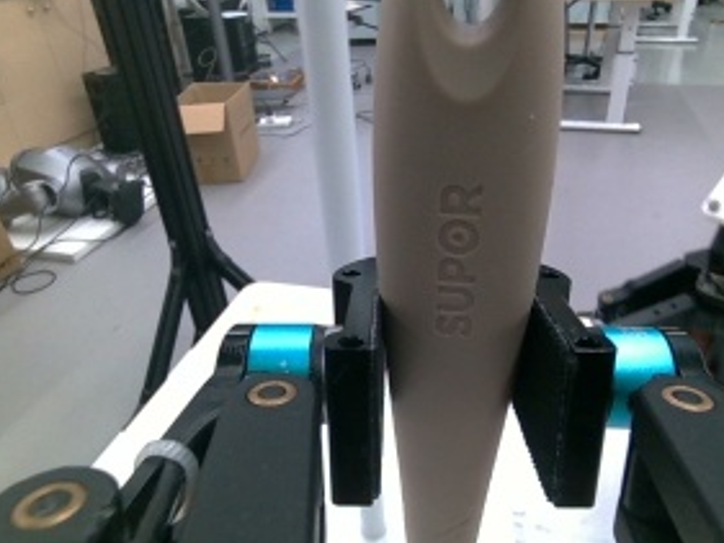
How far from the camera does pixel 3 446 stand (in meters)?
1.387

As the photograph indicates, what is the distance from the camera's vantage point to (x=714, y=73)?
370.1cm

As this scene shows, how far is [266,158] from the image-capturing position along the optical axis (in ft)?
9.377

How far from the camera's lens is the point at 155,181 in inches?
54.08

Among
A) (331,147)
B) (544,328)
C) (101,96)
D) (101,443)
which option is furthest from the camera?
(101,96)

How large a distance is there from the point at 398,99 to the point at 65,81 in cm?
333.7

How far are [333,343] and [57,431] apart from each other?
157.6 centimetres

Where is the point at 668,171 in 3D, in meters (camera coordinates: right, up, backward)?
(1.377, 0.451, -2.431)

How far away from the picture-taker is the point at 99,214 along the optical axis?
91.15 inches

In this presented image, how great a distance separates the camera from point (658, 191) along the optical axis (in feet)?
7.478

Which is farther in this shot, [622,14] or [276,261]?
[622,14]

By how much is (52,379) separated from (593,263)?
1.697 m

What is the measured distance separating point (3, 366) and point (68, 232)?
2.399 feet

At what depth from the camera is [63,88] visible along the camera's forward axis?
2.891 metres

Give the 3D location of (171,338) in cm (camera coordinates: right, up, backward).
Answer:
(-48.2, -17.1, -144.8)

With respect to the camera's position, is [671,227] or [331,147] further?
[671,227]

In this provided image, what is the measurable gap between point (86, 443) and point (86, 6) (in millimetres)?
2491

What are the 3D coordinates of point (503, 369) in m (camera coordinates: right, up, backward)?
(0.024, -0.017, -0.094)

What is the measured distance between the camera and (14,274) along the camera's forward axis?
6.758 feet

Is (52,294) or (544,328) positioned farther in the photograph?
(52,294)

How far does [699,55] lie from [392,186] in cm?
505.6

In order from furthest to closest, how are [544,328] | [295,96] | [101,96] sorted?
[295,96]
[101,96]
[544,328]

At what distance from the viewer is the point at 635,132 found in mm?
2851
